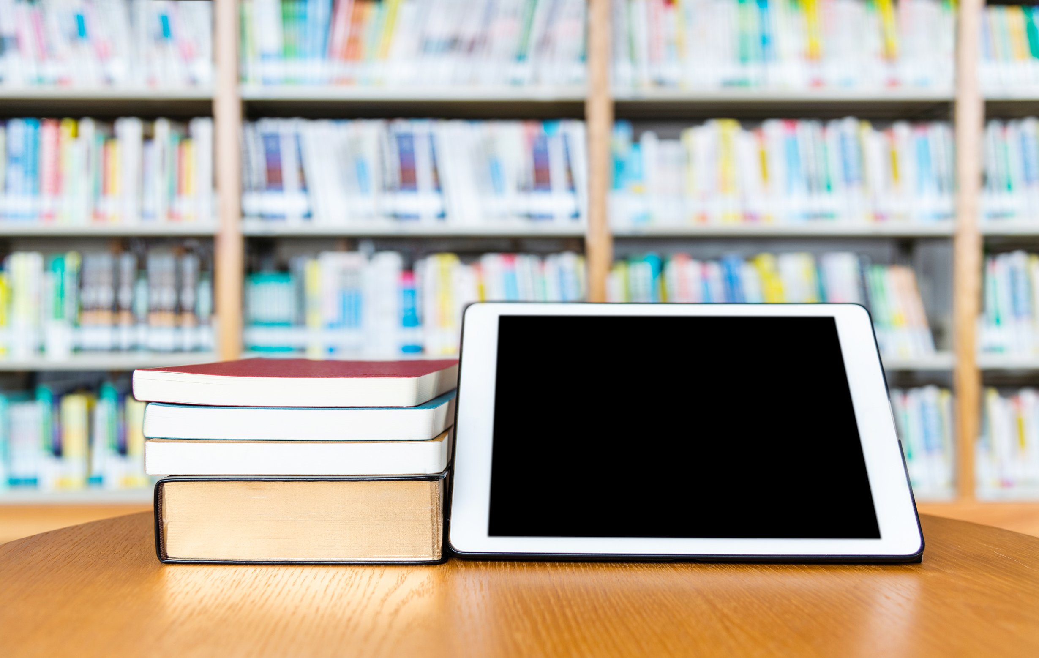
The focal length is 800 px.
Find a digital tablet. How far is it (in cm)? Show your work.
Pixel: (677, 435)
Edge pixels: (456, 423), (901, 452)
Apparent span = √((901 − 456)² + (452 − 423)²) = 446 px
True span ≈ 23.8 cm
Distance = focal length × true span ÷ apparent span = 800 × 23.8 ÷ 446 = 42.7 cm
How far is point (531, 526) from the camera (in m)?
0.409
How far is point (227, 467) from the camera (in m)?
0.404
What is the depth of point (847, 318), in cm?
45.3
